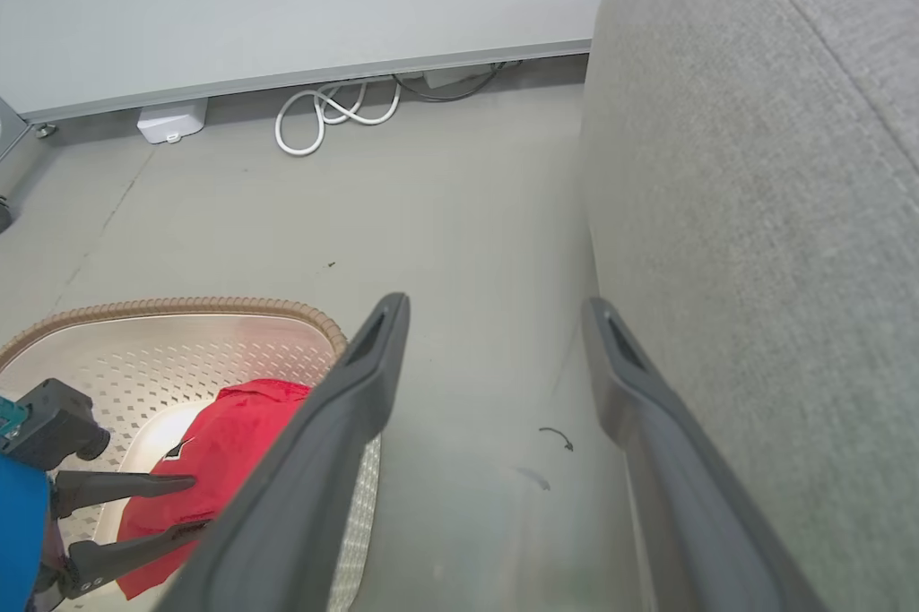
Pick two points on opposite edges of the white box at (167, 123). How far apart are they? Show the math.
Real size ≈ 9.9 cm
Opposite edges: (138, 128), (204, 118)
Apparent size = √((204 − 138)² + (128 − 118)²) = 67 px
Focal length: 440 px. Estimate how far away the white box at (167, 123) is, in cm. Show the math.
Distance = focal length × real size / apparent size = 440 × 9.9 / 67 = 65.0 cm
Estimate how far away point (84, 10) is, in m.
0.53
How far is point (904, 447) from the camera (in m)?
0.09
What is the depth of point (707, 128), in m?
0.16
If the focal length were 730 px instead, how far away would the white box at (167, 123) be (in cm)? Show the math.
Distance = focal length × real size / apparent size = 730 × 9.9 / 67 = 107.9 cm
